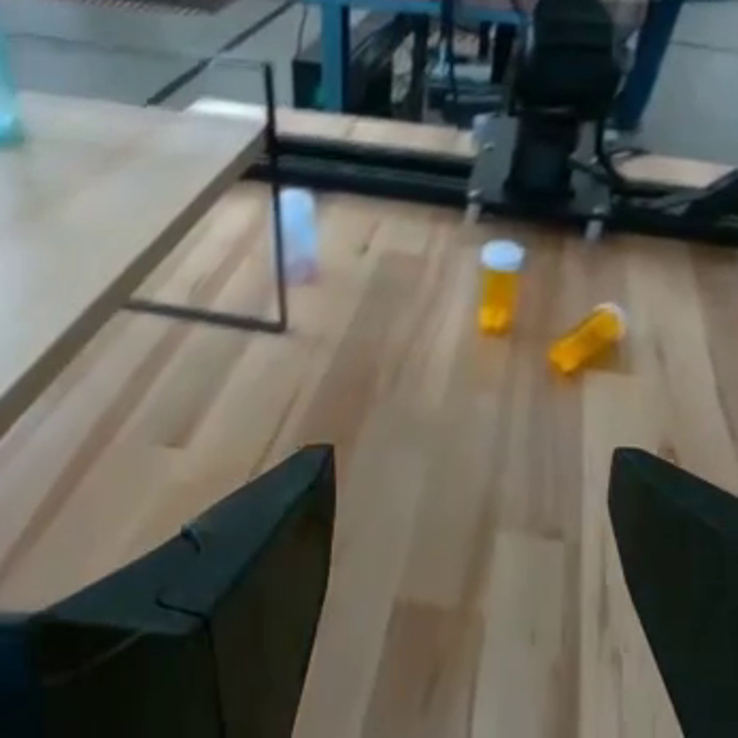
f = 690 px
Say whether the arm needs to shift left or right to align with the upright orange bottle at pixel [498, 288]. right
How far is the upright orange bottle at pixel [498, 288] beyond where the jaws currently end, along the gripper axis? 14.4 in
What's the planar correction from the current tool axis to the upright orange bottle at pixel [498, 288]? right by 1.6 in, then down by 2.3 in
